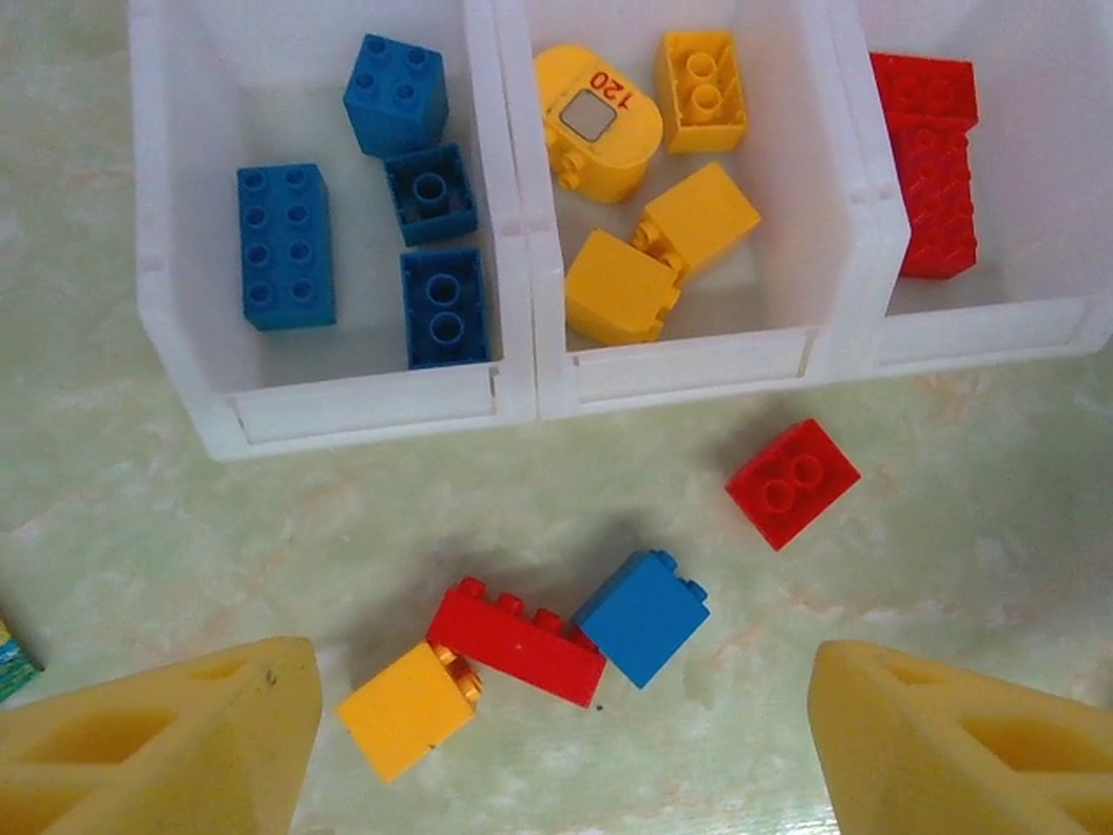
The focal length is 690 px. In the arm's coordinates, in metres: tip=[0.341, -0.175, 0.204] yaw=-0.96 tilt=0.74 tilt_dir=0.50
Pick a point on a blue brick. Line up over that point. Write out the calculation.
Blue brick: at (644, 614)
Going straight down, the gripper lands at: (518, 593)
Offset right in the image ≈ 0.046 m
Offset up in the image ≈ -0.006 m
Image right, in the arm's axes = (cos(yaw), sin(yaw)) = (cos(-0.96), sin(-0.96)) = (0.574, -0.819)
Image up, in the arm's axes = (-sin(yaw), cos(yaw)) = (0.819, 0.574)
Move = offset right × image right + offset up × image up = 0.046 × (0.574, -0.819) + (-0.006) × (0.819, 0.574) = (0.021, -0.041) m
New position = tip + move = (0.341, -0.175) + (0.021, -0.041) = (0.362, -0.216) m
Length of the move = √(0.021² + (-0.041)²) = 0.046 m
Lined up before the move (within 0.02 m)? 0.046 ≥ 0.02, so no
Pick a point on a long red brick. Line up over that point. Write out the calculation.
Long red brick: at (517, 639)
Going straight down, the gripper lands at: (518, 593)
Offset right in the image ≈ 0.000 m
Offset up in the image ≈ -0.016 m
Image right, in the arm's axes = (cos(yaw), sin(yaw)) = (cos(-0.96), sin(-0.96)) = (0.574, -0.819)
Image up, in the arm's axes = (-sin(yaw), cos(yaw)) = (0.819, 0.574)
Move = offset right × image right + offset up × image up = 0.000 × (0.574, -0.819) + (-0.016) × (0.819, 0.574) = (-0.013, -0.009) m
New position = tip + move = (0.341, -0.175) + (-0.013, -0.009) = (0.328, -0.184) m
Length of the move = √((-0.013)² + (-0.009)²) = 0.016 m
Lined up before the move (within 0.02 m)? 0.016 < 0.02, so yes
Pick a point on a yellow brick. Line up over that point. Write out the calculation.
Yellow brick: at (406, 705)
Going straight down, the gripper lands at: (518, 593)
Offset right in the image ≈ -0.038 m
Offset up in the image ≈ -0.038 m
Image right, in the arm's axes = (cos(yaw), sin(yaw)) = (cos(-0.96), sin(-0.96)) = (0.574, -0.819)
Image up, in the arm's axes = (-sin(yaw), cos(yaw)) = (0.819, 0.574)
Move = offset right × image right + offset up × image up = -0.038 × (0.574, -0.819) + (-0.038) × (0.819, 0.574) = (-0.053, 0.009) m
New position = tip + move = (0.341, -0.175) + (-0.053, 0.009) = (0.288, -0.166) m
Length of the move = √((-0.053)² + 0.009²) = 0.054 m
Lined up before the move (within 0.02 m)? 0.054 ≥ 0.02, so no
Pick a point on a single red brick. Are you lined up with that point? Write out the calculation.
Single red brick: at (792, 482)
Going straight down, the gripper lands at: (518, 593)
Offset right in the image ≈ 0.109 m
Offset up in the image ≈ 0.044 m
Image right, in the arm's axes = (cos(yaw), sin(yaw)) = (cos(-0.96), sin(-0.96)) = (0.574, -0.819)
Image up, in the arm's axes = (-sin(yaw), cos(yaw)) = (0.819, 0.574)
Move = offset right × image right + offset up × image up = 0.109 × (0.574, -0.819) + 0.044 × (0.819, 0.574) = (0.099, -0.064) m
New position = tip + move = (0.341, -0.175) + (0.099, -0.064) = (0.440, -0.239) m
Length of the move = √(0.099² + (-0.064)²) = 0.118 m
Lined up (within 0.02 m)? 0.118 ≥ 0.02, so no
